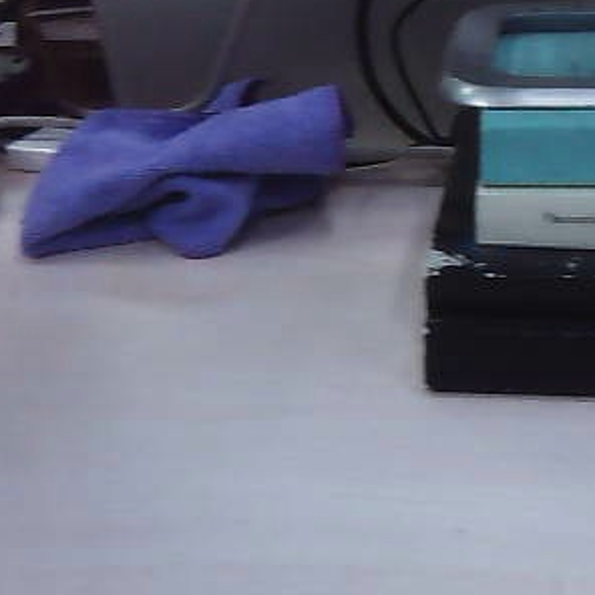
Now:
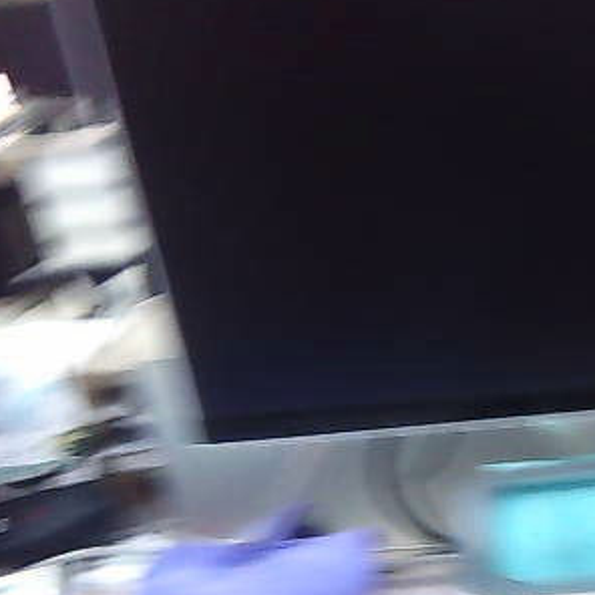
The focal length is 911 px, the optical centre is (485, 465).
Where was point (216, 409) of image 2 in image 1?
out of view
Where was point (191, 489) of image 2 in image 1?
[123, 50]
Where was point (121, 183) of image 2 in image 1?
out of view
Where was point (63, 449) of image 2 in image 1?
out of view
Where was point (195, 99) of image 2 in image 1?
out of view
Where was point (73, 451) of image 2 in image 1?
out of view
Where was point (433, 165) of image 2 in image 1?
out of view
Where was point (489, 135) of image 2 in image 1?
out of view
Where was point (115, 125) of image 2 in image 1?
out of view
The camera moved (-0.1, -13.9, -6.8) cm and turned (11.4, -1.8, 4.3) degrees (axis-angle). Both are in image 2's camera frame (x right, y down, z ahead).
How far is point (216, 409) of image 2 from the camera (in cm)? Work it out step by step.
Match in image 1: out of view, so can't triangulate
Depth ≈ 44.8 cm
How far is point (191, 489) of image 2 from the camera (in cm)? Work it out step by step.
Match in image 1: (123, 50)
Lens distortion: small
With the camera's turn undone = (123, 50) rotated by (-11.4, 1.8, -4.3) degrees = (156, 281)
Disparity in y = 281 - 489 = -208 px
Pixels from centre = 281 - 465 = -184 px
Depth = (focal length * move down - pixels from centre * move ahead) / disparity = (911 * (-13.9) - (-184) * (-6.8)) / (-208) = (-12662.9 - 1251.2) / (-208) = -13914.1 / (-208) = 66.9 cm
